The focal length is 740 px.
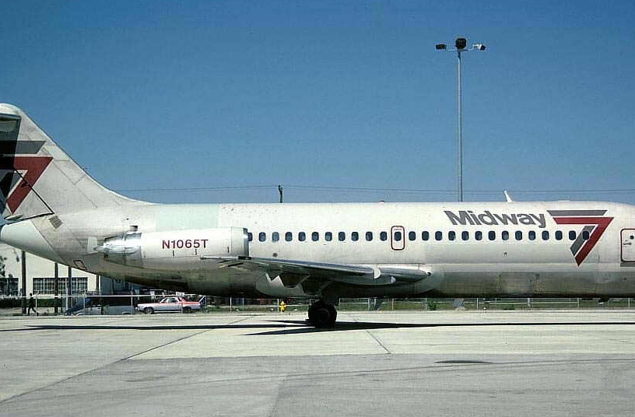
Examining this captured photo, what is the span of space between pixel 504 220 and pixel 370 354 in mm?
11275

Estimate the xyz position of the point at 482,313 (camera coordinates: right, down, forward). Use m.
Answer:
(8.13, 5.16, 36.68)

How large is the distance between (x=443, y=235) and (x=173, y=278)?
8931 millimetres

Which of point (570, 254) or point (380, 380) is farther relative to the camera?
point (570, 254)

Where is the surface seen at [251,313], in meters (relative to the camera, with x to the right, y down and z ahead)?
(-3.38, 5.42, 38.04)

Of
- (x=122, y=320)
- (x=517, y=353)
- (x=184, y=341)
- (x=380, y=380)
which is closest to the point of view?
(x=380, y=380)

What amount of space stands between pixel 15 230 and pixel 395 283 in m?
12.7

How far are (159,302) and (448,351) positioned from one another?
39658mm

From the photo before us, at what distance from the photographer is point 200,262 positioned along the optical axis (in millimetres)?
23746

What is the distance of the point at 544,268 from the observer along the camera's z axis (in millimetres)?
23931

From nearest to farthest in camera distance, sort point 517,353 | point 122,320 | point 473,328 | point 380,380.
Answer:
point 380,380
point 517,353
point 473,328
point 122,320

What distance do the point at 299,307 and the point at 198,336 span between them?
2605 cm

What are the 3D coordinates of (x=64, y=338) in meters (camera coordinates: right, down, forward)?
(-7.06, 3.61, 20.54)

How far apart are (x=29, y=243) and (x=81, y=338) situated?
6.09 metres

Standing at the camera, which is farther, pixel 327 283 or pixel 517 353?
pixel 327 283

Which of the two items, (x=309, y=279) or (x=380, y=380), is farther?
(x=309, y=279)

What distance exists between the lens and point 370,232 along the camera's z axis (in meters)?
24.3

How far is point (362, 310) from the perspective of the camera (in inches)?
1659

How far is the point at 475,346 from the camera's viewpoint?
51.9 ft

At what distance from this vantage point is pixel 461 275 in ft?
78.9

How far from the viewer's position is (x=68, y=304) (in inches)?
2027

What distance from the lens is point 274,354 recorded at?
14826 mm

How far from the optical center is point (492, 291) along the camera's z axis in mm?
24402
